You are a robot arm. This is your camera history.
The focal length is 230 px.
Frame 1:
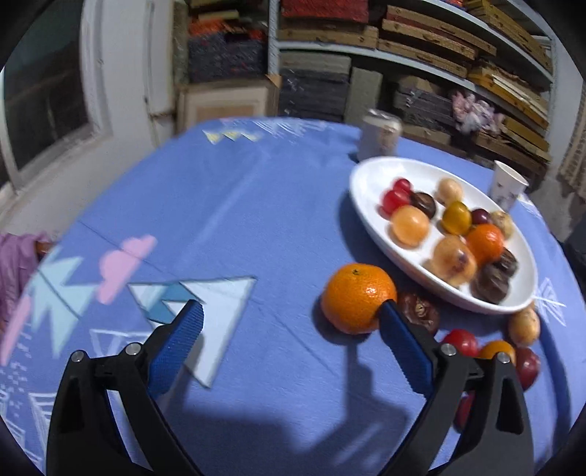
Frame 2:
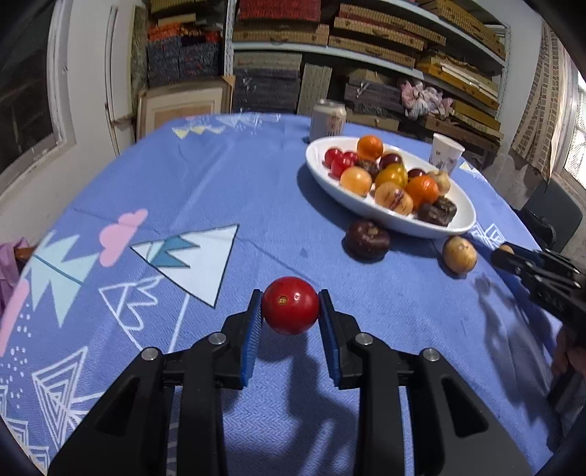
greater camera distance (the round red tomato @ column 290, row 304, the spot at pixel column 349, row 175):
the spot at pixel column 349, row 175
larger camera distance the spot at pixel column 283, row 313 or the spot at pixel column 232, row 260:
the spot at pixel column 232, row 260
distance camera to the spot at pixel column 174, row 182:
27cm
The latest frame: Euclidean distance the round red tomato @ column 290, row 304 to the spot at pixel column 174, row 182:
25cm
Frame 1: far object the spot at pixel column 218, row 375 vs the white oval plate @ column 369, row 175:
the white oval plate @ column 369, row 175
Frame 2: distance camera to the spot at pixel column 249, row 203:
25cm
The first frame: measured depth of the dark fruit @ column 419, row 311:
13cm
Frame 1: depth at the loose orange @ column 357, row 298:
12cm
